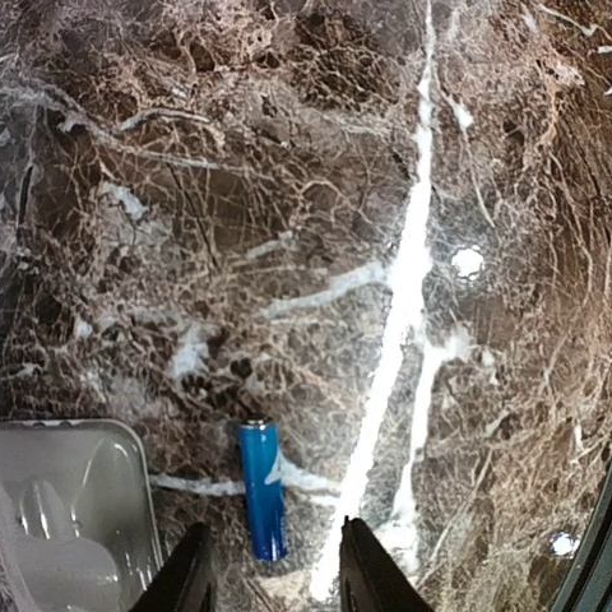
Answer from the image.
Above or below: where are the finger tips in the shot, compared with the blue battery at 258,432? Below
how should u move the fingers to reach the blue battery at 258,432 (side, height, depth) Left by 0.2 in, up by 0.5 in, forward by 1.0 in
